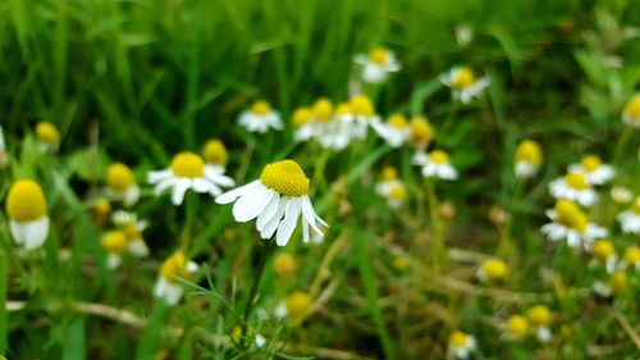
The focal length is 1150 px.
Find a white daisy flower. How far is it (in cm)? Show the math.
Pixel: (275, 203)
Endpoints: (218, 196), (327, 224)
Span in pixels = √((327 - 218)² + (224 - 196)²) = 113 px
Physical span ≈ 1.9 cm
Depth = focal length · physical span / span in pixels = 1150 · 1.9 / 113 = 19.3 cm
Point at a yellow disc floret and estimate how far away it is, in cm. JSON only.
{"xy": [286, 178], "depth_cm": 19.4}
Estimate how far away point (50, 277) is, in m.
0.254
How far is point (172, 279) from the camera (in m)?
0.242
